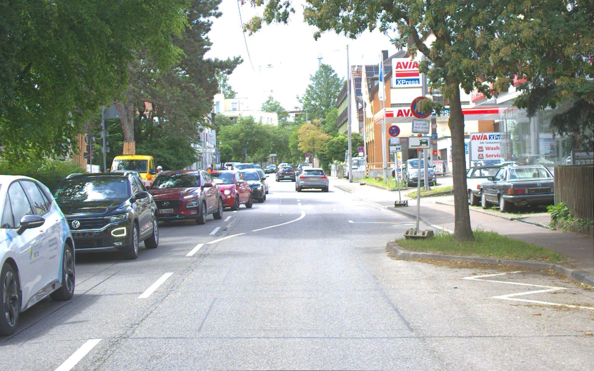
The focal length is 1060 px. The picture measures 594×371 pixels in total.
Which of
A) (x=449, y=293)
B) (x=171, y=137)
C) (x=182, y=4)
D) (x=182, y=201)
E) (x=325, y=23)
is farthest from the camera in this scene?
(x=171, y=137)

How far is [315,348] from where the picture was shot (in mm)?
8794

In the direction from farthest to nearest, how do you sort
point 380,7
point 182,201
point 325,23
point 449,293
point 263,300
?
point 182,201, point 325,23, point 380,7, point 449,293, point 263,300

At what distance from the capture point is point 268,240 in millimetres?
21867

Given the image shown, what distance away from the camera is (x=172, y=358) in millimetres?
8233

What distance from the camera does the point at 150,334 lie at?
9.58 metres

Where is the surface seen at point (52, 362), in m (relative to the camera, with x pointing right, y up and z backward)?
(-1.87, -1.39, -8.20)

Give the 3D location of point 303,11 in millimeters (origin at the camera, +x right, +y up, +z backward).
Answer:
(171, 3243, -20275)

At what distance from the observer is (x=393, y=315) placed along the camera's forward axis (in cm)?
1083

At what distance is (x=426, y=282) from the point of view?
45.1 feet

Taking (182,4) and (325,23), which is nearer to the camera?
(325,23)

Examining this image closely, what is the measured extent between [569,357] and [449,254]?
26.5 ft

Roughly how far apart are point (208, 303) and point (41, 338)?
255 cm

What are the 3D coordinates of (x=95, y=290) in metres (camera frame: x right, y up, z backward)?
(-2.52, -1.36, -13.36)

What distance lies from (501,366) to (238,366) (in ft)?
6.57

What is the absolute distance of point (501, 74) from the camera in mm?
16456

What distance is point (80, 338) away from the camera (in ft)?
30.9

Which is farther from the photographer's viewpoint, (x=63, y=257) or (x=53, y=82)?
(x=53, y=82)

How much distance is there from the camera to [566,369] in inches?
316

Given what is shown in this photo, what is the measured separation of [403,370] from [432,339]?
4.49ft

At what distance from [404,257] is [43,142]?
25.2m

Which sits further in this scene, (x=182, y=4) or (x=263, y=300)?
(x=182, y=4)

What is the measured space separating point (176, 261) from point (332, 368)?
9.32 metres
